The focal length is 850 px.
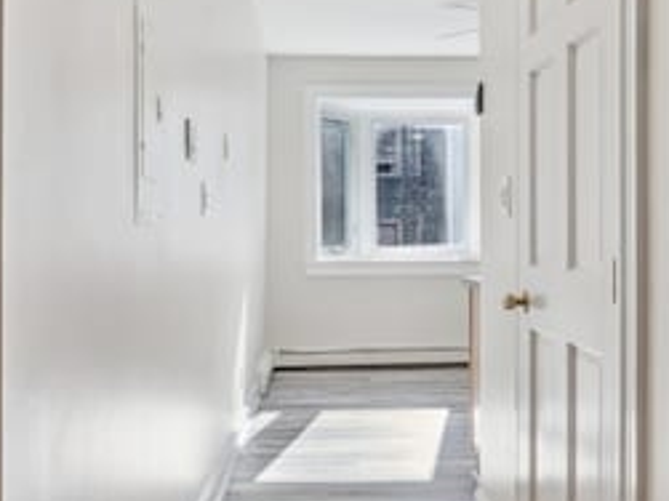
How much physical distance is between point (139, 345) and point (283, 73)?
5.00m

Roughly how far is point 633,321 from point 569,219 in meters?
0.51

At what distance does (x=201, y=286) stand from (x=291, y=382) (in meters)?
2.99

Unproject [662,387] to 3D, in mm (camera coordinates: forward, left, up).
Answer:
(1484, -574, -239)

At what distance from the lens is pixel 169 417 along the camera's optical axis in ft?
7.90

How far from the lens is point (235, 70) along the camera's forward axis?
4.46m

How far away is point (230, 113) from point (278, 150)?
249cm

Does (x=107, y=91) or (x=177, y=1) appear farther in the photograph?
(x=177, y=1)

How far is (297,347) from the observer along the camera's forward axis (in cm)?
672

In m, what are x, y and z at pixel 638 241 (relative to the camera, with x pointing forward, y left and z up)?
(1.56, -0.56, 0.02)

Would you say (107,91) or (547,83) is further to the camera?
(547,83)

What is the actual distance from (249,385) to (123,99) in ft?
11.0

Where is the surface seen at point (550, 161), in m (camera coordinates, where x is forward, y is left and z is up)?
(2.19, -0.56, 0.23)

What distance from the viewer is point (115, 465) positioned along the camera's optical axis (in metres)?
1.79

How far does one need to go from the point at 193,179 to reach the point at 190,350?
59 centimetres

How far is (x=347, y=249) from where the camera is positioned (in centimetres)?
689

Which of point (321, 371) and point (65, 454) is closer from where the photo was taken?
point (65, 454)

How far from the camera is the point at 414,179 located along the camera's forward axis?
6.94 meters

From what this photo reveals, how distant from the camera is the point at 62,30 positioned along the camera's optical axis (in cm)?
145

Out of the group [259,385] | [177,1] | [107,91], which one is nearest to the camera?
[107,91]

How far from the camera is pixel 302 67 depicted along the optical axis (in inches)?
265

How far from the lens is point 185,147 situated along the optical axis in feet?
9.09

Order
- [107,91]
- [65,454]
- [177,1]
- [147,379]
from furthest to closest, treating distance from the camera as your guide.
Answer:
[177,1] → [147,379] → [107,91] → [65,454]
